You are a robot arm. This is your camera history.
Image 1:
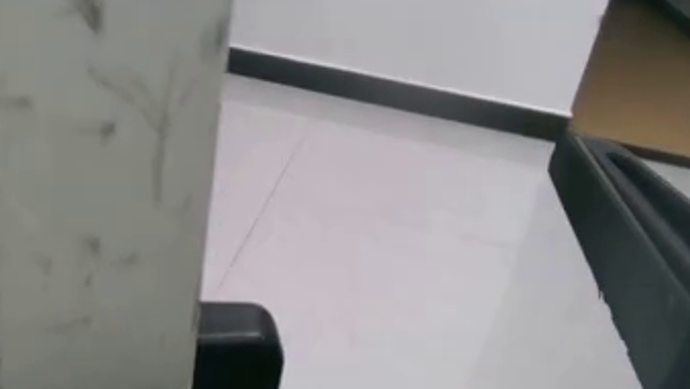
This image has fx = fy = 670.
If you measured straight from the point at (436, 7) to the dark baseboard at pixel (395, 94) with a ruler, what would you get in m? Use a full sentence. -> The point at (436, 7) and the dark baseboard at pixel (395, 94) sit about 0.22 metres from each other.
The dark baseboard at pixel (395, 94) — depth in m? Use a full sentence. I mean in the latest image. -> The dark baseboard at pixel (395, 94) appears at a camera distance of 1.63 metres.
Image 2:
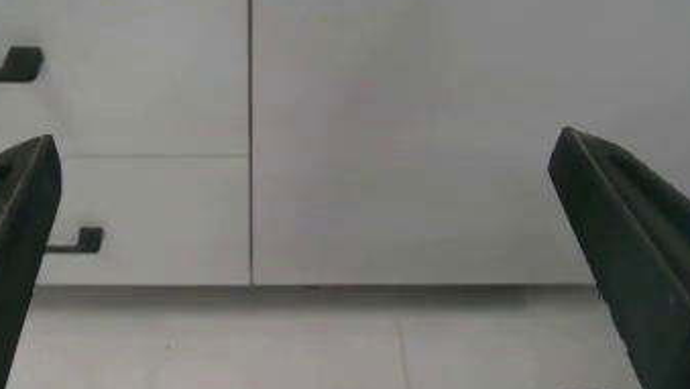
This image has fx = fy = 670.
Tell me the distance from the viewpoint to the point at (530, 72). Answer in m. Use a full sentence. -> The camera sees the point at (530, 72) at a depth of 0.50 metres.
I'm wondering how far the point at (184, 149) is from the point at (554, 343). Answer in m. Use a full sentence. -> The point at (554, 343) and the point at (184, 149) sit about 0.54 metres from each other.
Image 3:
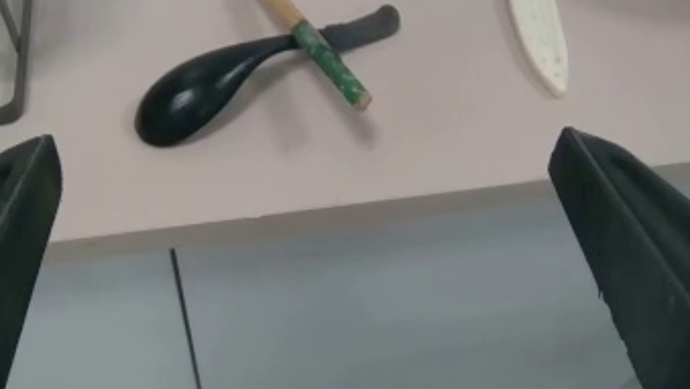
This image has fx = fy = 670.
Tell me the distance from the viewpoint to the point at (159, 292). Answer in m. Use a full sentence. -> Along the camera's viewing axis, the point at (159, 292) is 0.36 metres out.
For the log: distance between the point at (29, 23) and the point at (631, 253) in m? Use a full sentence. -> From the point at (29, 23) to the point at (631, 253) it is 0.37 metres.
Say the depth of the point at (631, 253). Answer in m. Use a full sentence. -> The distance from the camera to the point at (631, 253) comes out to 0.10 metres.
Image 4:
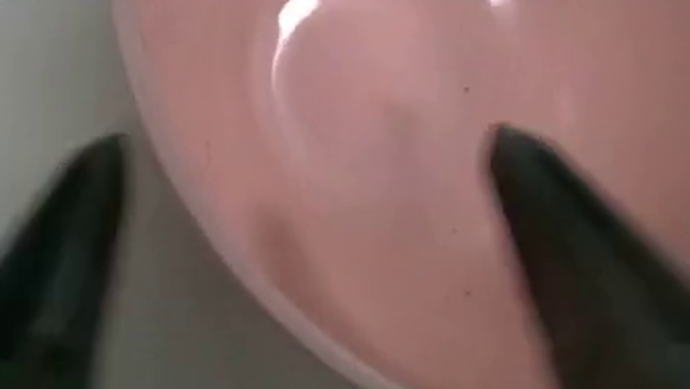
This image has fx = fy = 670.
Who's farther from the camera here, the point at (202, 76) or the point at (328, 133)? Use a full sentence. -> Out of the point at (202, 76) and the point at (328, 133), the one further from the camera is the point at (328, 133).
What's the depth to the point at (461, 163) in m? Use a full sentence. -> Measured from the camera, the point at (461, 163) is 0.18 metres away.
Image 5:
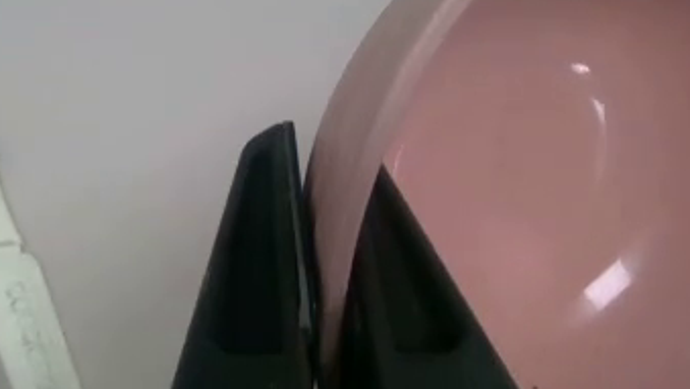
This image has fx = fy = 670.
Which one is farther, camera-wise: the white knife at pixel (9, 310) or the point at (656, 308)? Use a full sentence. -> In this photo, of the white knife at pixel (9, 310) and the point at (656, 308), the more distant one is the white knife at pixel (9, 310).
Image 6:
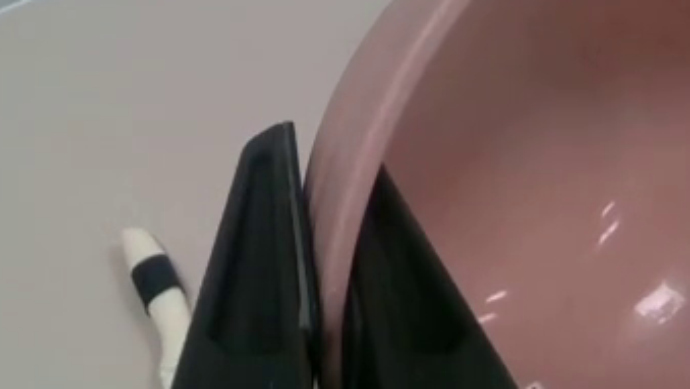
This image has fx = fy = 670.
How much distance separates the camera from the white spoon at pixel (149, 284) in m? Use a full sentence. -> From where the picture was taken, the white spoon at pixel (149, 284) is about 0.35 metres away.
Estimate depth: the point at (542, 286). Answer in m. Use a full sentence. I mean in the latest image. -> From where the picture was taken, the point at (542, 286) is about 0.16 metres away.
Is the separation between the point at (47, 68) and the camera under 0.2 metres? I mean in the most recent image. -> no
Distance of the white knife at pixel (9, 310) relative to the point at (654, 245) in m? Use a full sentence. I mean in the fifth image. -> The point at (654, 245) and the white knife at pixel (9, 310) are 0.24 metres apart.
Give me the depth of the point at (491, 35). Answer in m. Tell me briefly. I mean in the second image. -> The depth at the point at (491, 35) is 0.46 metres.
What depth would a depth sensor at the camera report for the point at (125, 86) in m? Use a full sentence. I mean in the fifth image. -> In camera coordinates, the point at (125, 86) has a depth of 0.36 metres.
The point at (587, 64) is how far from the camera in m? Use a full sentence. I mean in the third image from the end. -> From where the picture was taken, the point at (587, 64) is about 0.18 metres away.
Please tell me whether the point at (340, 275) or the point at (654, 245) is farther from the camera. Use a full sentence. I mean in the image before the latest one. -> Between the point at (654, 245) and the point at (340, 275), the one that lies farther from the camera is the point at (654, 245).
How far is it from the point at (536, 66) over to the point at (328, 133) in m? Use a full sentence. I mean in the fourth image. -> The Euclidean distance from the point at (536, 66) to the point at (328, 133) measures 0.06 metres.
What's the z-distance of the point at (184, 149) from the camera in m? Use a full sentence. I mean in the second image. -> The point at (184, 149) appears at a camera distance of 0.53 metres.
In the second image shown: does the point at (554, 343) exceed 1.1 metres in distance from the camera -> no
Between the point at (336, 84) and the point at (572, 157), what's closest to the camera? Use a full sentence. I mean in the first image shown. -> From the camera's viewpoint, the closer of the point at (336, 84) and the point at (572, 157) is the point at (572, 157).
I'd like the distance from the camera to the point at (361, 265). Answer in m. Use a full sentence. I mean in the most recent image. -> The range from the camera to the point at (361, 265) is 0.09 metres.
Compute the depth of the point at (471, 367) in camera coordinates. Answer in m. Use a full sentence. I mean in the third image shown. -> The point at (471, 367) has a depth from the camera of 0.57 metres.
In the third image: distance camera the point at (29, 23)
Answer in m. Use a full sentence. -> The point at (29, 23) appears at a camera distance of 0.37 metres.
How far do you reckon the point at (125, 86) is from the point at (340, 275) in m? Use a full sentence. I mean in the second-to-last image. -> From the point at (125, 86) to the point at (340, 275) it is 0.31 metres.
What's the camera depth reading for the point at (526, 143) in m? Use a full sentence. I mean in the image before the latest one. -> The estimated depth of the point at (526, 143) from the camera is 0.16 metres.
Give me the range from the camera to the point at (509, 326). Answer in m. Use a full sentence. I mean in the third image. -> Measured from the camera, the point at (509, 326) is 0.51 metres away.
